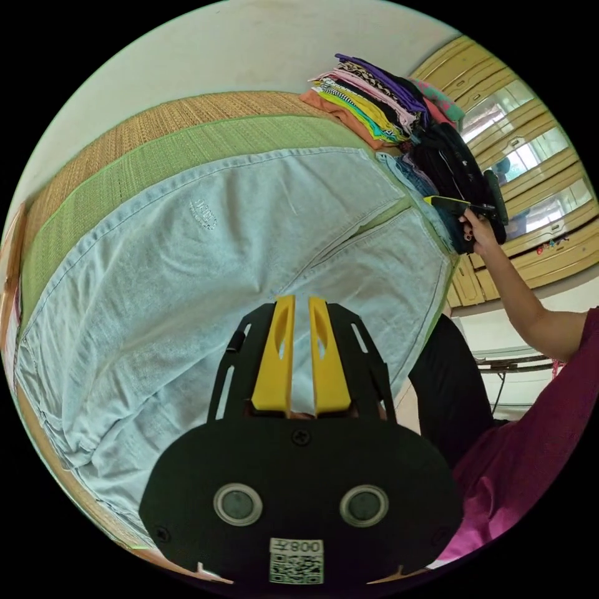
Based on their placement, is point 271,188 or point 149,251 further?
point 271,188

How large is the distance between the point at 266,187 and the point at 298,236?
0.149 m

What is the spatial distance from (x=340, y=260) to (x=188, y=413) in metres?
0.408

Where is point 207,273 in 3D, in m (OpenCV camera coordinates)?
(-0.162, -0.053, 0.275)

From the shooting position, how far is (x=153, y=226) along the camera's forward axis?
24.1 centimetres

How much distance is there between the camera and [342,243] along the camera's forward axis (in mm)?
390

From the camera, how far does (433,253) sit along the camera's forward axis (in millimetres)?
541

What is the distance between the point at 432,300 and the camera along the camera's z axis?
46.6cm

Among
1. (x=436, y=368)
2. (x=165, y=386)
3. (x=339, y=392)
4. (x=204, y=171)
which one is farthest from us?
(x=436, y=368)

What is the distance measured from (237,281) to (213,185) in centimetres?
23.1

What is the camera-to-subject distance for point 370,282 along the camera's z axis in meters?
0.389

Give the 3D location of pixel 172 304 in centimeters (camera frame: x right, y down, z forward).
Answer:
(-21.4, 0.0, 24.5)

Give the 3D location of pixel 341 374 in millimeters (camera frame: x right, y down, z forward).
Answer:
(18, 31, 72)

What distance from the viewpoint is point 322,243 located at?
0.372 meters

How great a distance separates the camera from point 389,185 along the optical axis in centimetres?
54.7

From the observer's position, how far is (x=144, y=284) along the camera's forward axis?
22.7cm

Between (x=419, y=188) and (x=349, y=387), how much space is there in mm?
876

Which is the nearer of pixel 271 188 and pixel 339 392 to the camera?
pixel 339 392

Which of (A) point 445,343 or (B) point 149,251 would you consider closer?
(B) point 149,251

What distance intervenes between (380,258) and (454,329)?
394 mm

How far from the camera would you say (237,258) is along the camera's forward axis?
0.296m

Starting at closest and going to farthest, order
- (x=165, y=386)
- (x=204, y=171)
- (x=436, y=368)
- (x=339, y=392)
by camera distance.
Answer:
(x=339, y=392) < (x=165, y=386) < (x=204, y=171) < (x=436, y=368)

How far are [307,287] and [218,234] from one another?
7.74 inches
